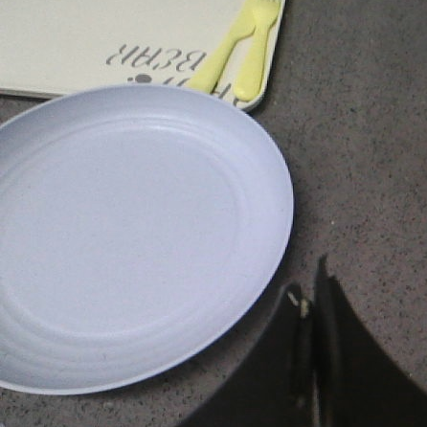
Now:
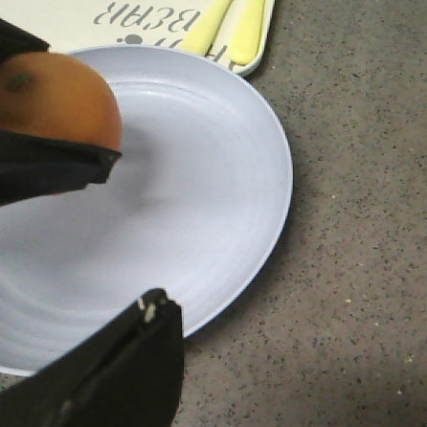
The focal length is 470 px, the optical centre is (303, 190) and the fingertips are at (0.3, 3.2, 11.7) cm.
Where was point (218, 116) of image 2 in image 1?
[223, 148]
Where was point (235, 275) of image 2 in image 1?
[237, 298]
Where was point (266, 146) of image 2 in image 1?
[268, 176]
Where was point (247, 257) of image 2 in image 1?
[250, 281]
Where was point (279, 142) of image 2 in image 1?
[280, 172]
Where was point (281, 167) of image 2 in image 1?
[283, 195]
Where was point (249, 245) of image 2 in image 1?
[252, 269]
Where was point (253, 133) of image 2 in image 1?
[256, 164]
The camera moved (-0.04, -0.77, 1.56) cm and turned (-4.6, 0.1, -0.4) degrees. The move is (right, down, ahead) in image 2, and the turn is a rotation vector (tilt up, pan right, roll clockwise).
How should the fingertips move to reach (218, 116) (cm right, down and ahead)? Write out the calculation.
In image 1: (223, 148)
Lens distortion: small
Without the rotation = (223, 148) rotated by (4.6, -0.1, 0.4) degrees = (222, 109)
Disparity in y = 109 − 116 = -7 px, too small to triangulate
Depth by eye ≈ 33.0 cm
Right of the camera = (x − centre x) × depth / focal length = (218 − 303) × 33.0 / 470 = -6.0 cm
Down from the camera = (y − centre y) × depth / focal length = (116 − 190) × 33.0 / 470 = -5.2 cm
From the fingertips = (right, down, depth) − fingertips = (-6.0, -5.2, 33.0) − (0.3, 3.2, 11.7) = (-6.3, -8.4, 21.3) cm
Would the fingertips close on that exact spot? no
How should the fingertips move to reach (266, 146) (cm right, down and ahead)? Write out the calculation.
In image 1: (268, 176)
Lens distortion: small
Without the rotation = (268, 176) rotated by (4.6, -0.1, 0.4) degrees = (267, 138)
Disparity in y = 138 − 146 = -8 px, too small to triangulate
Depth by eye ≈ 30.6 cm
Right of the camera = (x − centre x) × depth / focal length = (266 − 303) × 30.6 / 470 = -2.4 cm
Down from the camera = (y − centre y) × depth / focal length = (146 − 190) × 30.6 / 470 = -2.9 cm
From the fingertips = (right, down, depth) − fingertips = (-2.4, -2.9, 30.6) − (0.3, 3.2, 11.7) = (-2.7, -6.1, 18.9) cm
Would the fingertips close on that exact spot? no
